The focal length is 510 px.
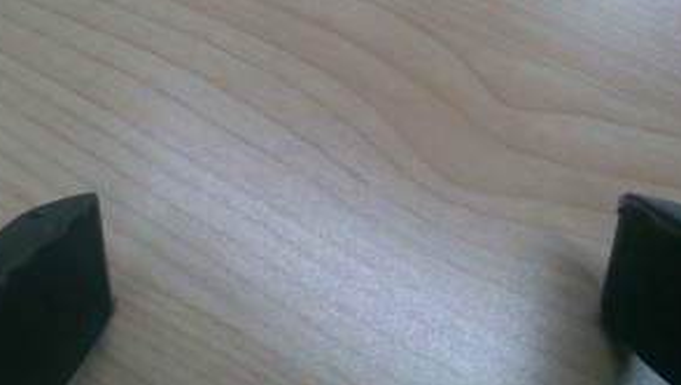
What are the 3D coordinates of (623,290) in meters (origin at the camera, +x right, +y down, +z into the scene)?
(0.044, 0.015, 0.082)

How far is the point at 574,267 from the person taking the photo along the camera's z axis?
10.3 cm

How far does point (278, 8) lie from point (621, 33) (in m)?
0.09

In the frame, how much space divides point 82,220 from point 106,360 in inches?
1.21

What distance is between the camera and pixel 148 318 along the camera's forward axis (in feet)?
0.31

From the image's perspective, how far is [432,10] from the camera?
130 mm

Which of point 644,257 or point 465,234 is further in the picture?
point 465,234

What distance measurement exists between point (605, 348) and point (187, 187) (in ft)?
0.28

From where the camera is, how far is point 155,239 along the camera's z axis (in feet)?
0.33

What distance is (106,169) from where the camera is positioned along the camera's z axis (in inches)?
4.18

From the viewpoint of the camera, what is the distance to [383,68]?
12.1 centimetres

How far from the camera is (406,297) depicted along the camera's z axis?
0.10 m

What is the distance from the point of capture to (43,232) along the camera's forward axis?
68 millimetres

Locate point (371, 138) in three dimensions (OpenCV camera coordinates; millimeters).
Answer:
(7, -12, 113)

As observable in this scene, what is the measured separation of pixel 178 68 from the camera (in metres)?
0.12

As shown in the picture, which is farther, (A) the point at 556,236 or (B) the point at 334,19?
(B) the point at 334,19

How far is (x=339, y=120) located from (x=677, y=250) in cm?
6.7

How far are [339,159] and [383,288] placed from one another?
2.9 cm

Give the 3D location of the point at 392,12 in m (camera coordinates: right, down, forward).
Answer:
(0.013, -0.046, 0.129)

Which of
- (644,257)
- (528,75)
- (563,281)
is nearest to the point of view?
(644,257)

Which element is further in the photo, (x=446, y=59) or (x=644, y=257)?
(x=446, y=59)

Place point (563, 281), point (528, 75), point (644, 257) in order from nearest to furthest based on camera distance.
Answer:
1. point (644, 257)
2. point (563, 281)
3. point (528, 75)

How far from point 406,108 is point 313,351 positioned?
0.188ft
